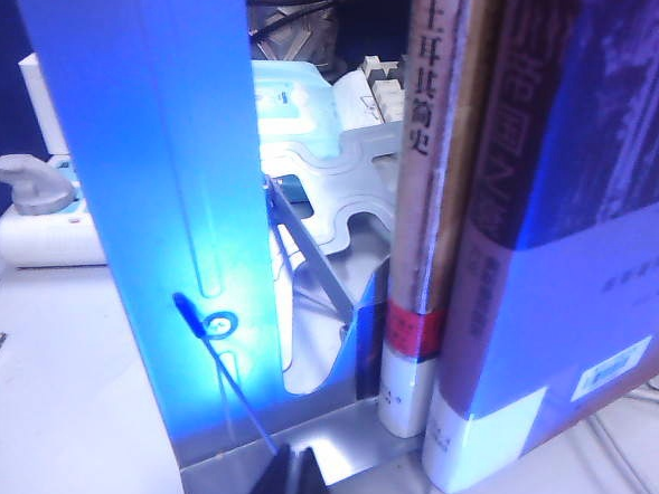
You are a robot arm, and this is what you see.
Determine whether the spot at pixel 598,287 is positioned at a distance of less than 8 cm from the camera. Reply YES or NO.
NO.
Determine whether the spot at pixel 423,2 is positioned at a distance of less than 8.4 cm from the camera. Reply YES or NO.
NO.
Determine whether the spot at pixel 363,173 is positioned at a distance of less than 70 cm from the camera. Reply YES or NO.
YES.
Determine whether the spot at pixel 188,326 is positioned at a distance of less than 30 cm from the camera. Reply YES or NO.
YES.
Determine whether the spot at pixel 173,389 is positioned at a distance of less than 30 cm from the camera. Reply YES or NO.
YES.
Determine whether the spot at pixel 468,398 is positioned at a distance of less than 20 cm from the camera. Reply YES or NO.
YES.
